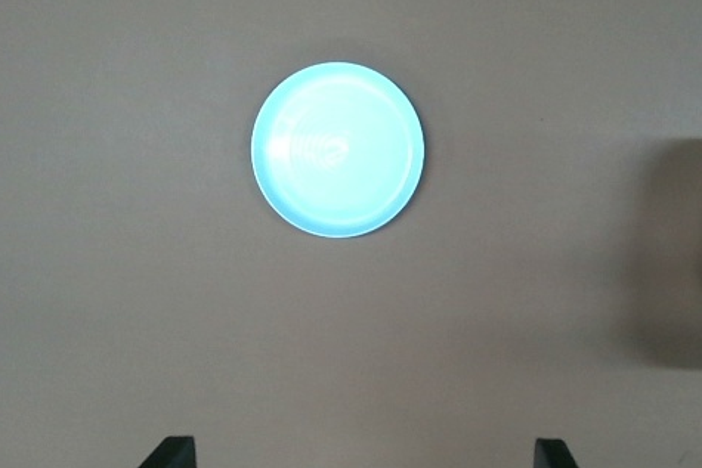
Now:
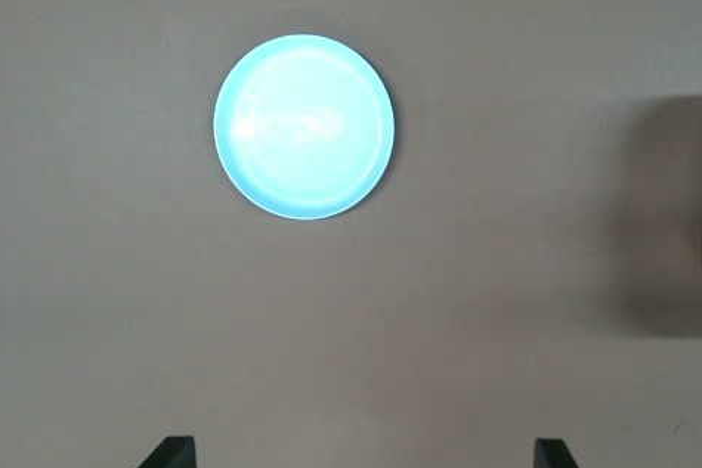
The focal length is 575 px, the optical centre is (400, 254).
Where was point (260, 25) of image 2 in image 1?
[301, 52]
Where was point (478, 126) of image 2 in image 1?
[502, 156]
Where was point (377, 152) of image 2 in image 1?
[406, 177]
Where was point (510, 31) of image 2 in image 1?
[537, 69]
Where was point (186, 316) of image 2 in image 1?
[210, 325]
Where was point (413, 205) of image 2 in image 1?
[436, 229]
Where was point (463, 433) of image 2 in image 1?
[473, 453]
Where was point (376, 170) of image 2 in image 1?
[403, 194]
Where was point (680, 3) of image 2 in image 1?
[698, 52]
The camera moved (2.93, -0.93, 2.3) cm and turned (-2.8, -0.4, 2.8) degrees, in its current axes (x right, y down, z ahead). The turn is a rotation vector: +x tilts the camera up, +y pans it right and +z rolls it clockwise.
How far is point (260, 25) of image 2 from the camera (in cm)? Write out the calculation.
In image 1: (301, 52)
Lens distortion: small
With the camera's turn undone = (301, 52) rotated by (2.8, 0.4, -2.8) degrees = (293, 25)
Shift in x = 293 - 260 = 33 px
Pixels from centre = 293 - 400 = -107 px
Depth = (focal length * move right - pixels from centre * move ahead) / shift = (575 * 2.93 - (-107) * 2.3) / 33 = (1684.75 - (-246.1)) / 33 = 1930.85 / 33 = 58.5 cm
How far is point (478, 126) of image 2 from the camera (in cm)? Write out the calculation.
In image 1: (502, 156)
Lens distortion: small
With the camera's turn undone = (502, 156) rotated by (2.8, 0.4, -2.8) degrees = (502, 122)
Shift in x = 502 - 478 = 24 px
Pixels from centre = 502 - 400 = 102 px
Depth = (focal length * move right - pixels from centre * move ahead) / shift = (575 * 2.93 - 102 * 2.3) / 24 = (1684.75 - 234.6) / 24 = 1450.15 / 24 = 60.4 cm
